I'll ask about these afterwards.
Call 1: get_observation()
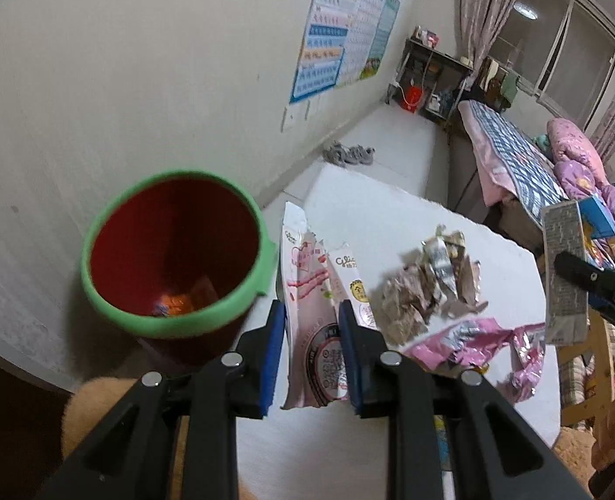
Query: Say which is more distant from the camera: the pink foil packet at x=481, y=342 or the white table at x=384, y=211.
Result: white table
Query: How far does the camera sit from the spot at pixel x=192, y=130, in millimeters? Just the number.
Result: 473
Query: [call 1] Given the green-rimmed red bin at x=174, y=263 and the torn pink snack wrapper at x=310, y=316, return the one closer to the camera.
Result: torn pink snack wrapper
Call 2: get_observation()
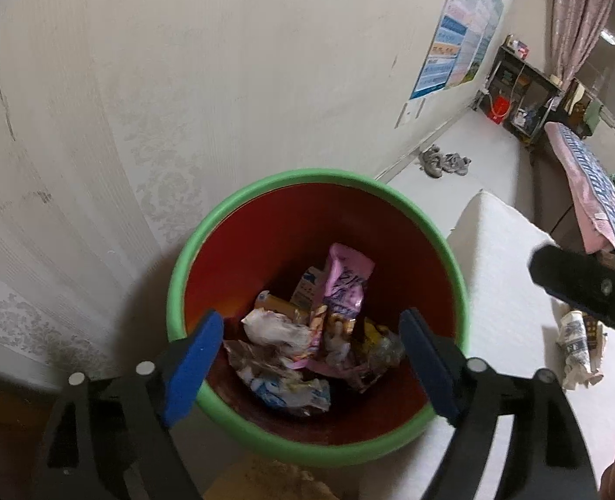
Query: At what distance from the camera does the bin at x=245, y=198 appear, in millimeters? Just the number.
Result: 239
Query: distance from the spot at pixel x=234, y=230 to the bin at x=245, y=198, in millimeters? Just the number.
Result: 33
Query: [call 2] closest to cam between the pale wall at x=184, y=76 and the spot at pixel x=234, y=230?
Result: pale wall at x=184, y=76
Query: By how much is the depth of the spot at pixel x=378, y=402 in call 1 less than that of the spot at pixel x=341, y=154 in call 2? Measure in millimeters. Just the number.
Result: 478
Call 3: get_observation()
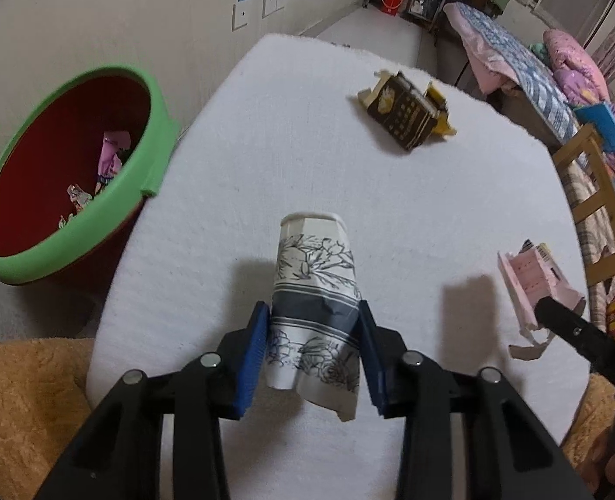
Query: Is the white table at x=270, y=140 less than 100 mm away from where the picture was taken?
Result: No.
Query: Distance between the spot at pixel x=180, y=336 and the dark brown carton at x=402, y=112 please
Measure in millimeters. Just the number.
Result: 263
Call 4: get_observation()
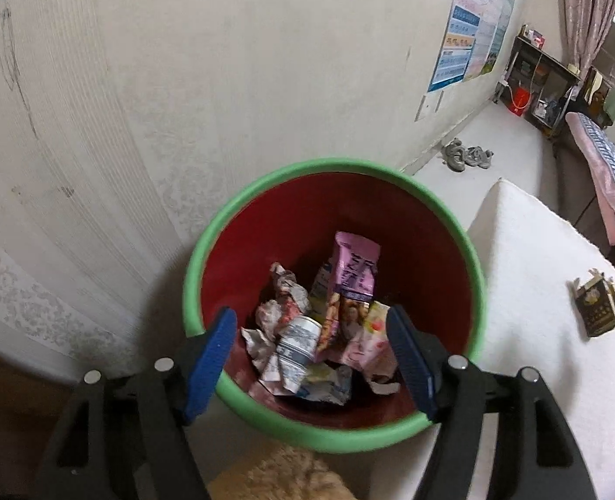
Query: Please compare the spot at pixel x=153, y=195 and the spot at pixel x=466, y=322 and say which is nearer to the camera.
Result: spot at pixel x=466, y=322
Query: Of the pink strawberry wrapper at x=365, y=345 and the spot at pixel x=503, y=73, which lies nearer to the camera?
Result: pink strawberry wrapper at x=365, y=345
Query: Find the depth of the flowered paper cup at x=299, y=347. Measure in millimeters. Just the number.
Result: 280
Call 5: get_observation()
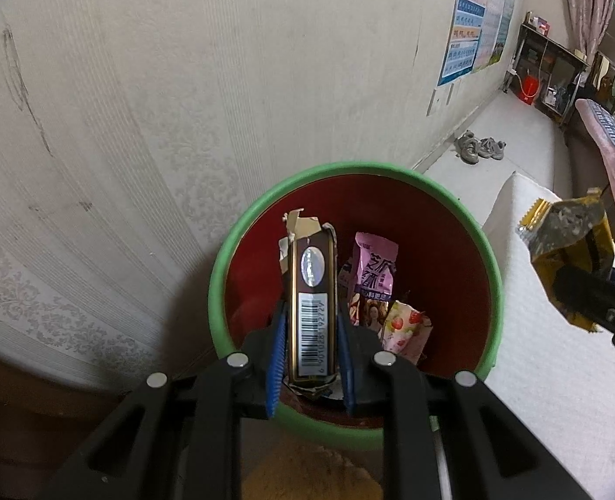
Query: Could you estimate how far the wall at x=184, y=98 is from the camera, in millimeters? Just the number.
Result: 196
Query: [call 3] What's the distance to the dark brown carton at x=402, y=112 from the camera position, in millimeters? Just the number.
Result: 223
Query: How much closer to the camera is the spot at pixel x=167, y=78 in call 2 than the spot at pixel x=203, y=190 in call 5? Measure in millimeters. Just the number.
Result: 119
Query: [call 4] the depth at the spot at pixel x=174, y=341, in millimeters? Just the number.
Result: 458
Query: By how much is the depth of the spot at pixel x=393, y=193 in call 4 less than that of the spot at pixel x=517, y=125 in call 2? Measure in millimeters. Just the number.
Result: 1481
